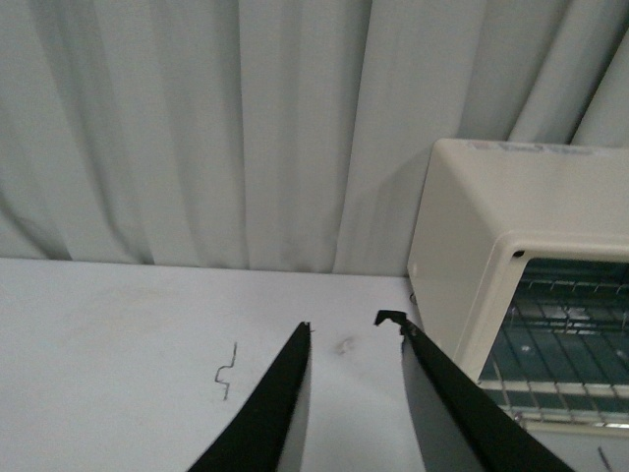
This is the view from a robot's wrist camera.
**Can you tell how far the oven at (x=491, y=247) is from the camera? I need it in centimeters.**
About 28.5 centimeters.

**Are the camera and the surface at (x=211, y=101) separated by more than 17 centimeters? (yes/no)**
Yes.

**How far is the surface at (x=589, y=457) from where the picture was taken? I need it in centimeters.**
About 32.4 centimeters.

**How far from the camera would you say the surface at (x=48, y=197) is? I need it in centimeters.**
About 47.4 centimeters.

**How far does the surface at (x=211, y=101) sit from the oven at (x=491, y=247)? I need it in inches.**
About 12.2 inches.

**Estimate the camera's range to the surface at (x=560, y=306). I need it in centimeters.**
About 43.5 centimeters.

